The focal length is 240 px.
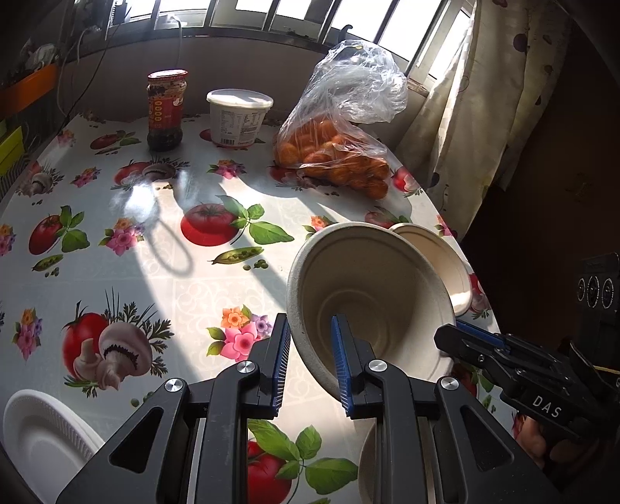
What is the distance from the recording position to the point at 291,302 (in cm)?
12.0

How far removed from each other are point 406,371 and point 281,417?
4.01 inches

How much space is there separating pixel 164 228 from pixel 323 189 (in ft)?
0.788

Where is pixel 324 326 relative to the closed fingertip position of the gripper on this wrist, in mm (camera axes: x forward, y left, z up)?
(36, -12, -13)

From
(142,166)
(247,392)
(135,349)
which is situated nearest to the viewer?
(247,392)

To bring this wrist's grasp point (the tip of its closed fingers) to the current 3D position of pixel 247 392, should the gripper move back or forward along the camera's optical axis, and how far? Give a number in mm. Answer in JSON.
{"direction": "back", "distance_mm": 60}

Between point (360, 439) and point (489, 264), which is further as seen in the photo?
point (489, 264)

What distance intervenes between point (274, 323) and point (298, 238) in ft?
0.582

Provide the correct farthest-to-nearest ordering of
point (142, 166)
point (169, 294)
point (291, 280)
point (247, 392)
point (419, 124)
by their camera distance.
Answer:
point (419, 124) > point (142, 166) > point (169, 294) > point (291, 280) > point (247, 392)

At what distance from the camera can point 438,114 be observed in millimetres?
513

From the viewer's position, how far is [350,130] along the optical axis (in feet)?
1.178

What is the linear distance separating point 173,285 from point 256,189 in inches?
7.00

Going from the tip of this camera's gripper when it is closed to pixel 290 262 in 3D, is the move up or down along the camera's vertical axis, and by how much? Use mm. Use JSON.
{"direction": "up", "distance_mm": 32}

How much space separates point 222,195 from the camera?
0.286 meters

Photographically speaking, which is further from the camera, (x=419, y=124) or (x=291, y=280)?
(x=419, y=124)

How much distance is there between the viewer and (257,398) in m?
0.069

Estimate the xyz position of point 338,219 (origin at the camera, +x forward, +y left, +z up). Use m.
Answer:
(0.323, -0.041, 0.056)

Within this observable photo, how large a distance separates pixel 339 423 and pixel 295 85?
25.65 inches

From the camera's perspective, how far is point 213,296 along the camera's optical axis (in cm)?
20.3

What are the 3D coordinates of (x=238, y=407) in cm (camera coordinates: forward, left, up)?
(6.0, 2.1, -4.5)

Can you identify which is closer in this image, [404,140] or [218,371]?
[218,371]

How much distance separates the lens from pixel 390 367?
7.7 centimetres

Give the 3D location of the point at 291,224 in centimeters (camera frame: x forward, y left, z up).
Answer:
(29.0, 2.1, 4.4)

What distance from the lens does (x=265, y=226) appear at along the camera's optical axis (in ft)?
0.899

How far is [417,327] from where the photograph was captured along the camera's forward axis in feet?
0.558

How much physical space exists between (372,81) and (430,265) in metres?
0.245

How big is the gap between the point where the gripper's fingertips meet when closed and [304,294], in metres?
0.023
